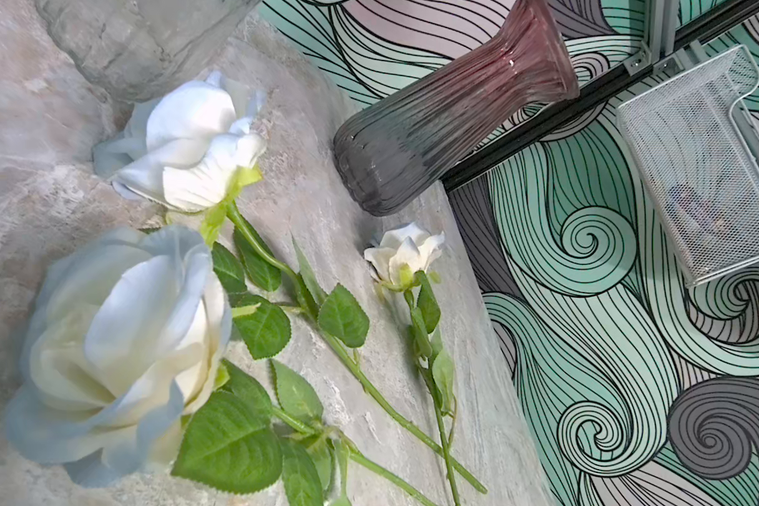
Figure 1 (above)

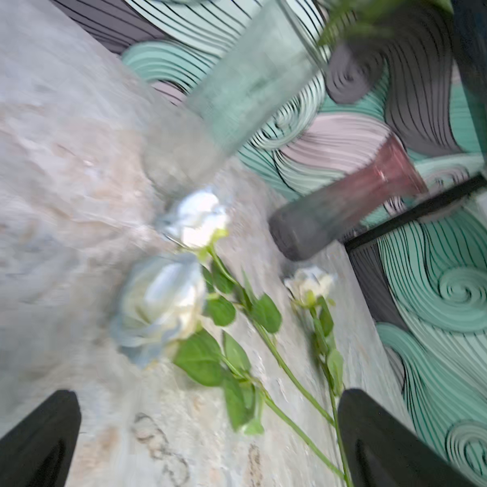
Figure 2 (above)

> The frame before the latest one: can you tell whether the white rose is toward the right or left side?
Left
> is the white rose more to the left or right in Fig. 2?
Left
